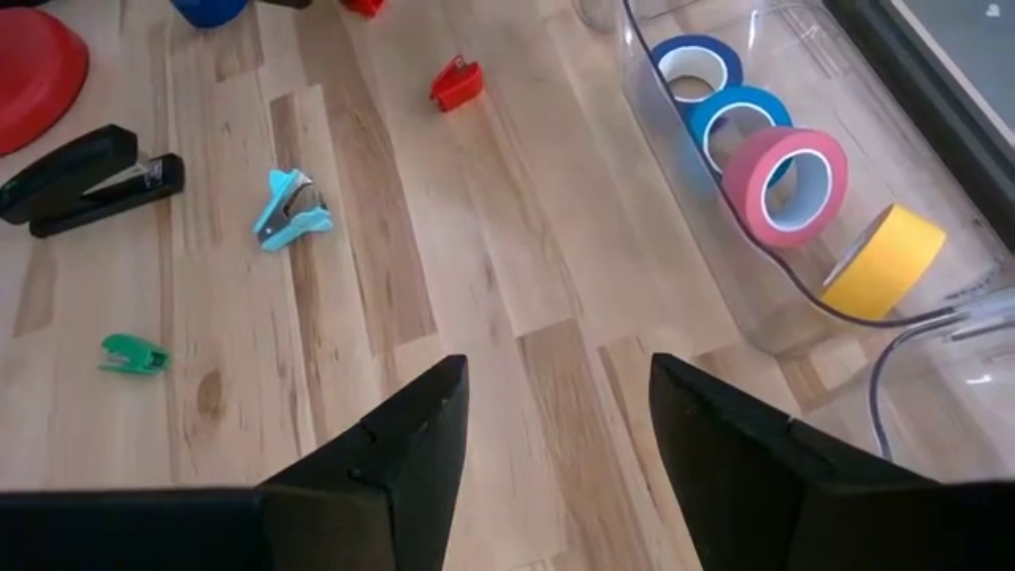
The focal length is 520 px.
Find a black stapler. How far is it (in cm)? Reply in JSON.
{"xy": [97, 180], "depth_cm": 36.6}
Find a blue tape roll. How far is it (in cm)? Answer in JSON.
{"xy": [738, 97], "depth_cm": 28.6}
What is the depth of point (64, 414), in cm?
34.2
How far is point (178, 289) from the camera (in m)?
0.36
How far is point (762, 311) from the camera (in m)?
0.29
